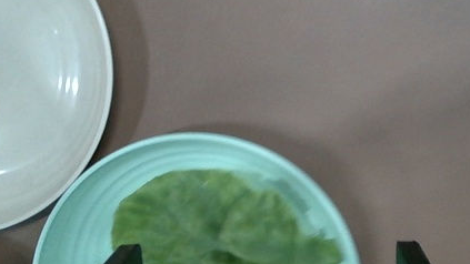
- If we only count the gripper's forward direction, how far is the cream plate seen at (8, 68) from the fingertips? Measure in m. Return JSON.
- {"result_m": 0.114}
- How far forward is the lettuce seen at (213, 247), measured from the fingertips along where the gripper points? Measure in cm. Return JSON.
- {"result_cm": 8.8}
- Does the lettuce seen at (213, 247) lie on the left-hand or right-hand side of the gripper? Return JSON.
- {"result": "left"}
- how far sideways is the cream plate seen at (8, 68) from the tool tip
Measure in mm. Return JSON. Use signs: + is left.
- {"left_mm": 172}
